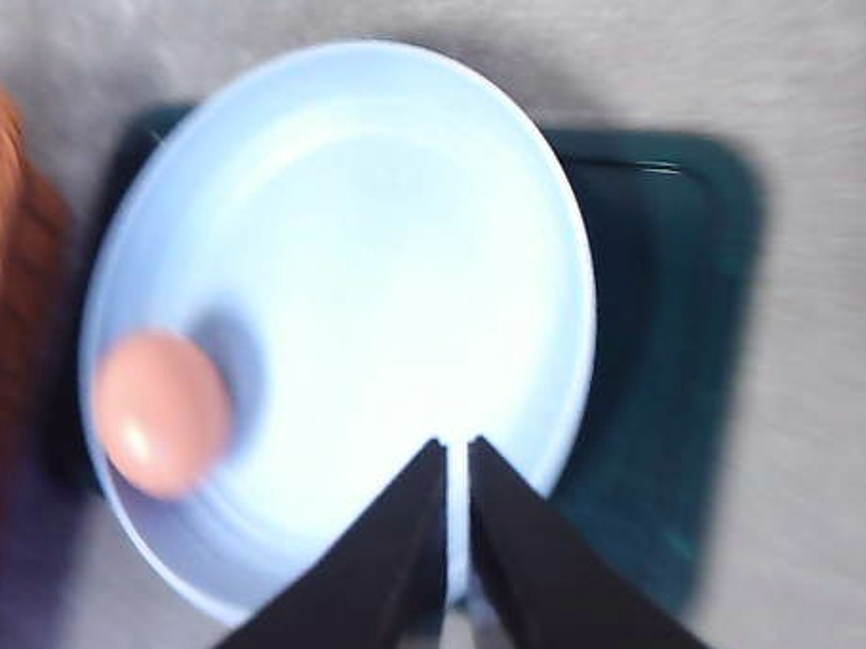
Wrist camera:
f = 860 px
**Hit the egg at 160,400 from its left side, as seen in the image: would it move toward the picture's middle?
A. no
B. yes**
B. yes

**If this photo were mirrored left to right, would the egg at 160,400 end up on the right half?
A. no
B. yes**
B. yes

